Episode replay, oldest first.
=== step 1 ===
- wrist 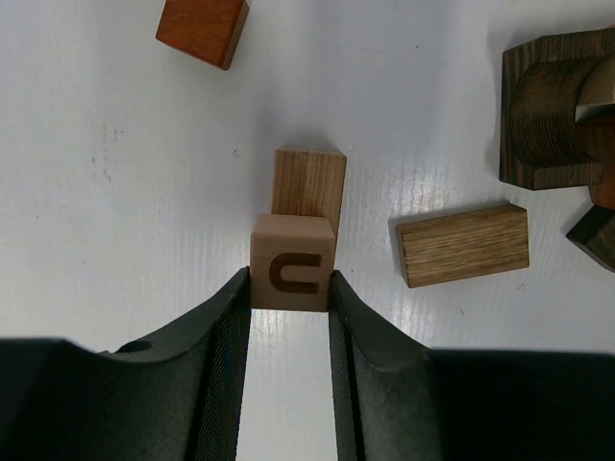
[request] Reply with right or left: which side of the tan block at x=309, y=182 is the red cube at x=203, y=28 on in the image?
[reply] Left.
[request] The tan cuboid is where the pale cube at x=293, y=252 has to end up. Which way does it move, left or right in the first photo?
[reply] Right.
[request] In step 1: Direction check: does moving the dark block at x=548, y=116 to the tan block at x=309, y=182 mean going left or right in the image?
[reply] Left.
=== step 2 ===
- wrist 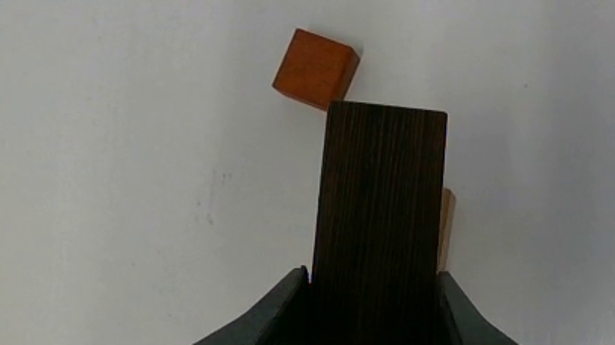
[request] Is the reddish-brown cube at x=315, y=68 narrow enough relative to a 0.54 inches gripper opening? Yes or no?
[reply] No.
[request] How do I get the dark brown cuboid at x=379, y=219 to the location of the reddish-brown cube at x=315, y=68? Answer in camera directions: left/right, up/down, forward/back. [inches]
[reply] Left: 1.2 inches / up: 2.6 inches / forward: 4.9 inches.
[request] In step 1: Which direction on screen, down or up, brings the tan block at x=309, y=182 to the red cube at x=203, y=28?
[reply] Up.
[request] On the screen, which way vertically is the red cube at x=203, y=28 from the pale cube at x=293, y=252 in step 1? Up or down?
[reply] Up.
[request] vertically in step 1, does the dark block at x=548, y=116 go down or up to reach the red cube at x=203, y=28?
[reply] Up.
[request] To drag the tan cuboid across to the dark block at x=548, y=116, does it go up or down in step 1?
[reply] Up.
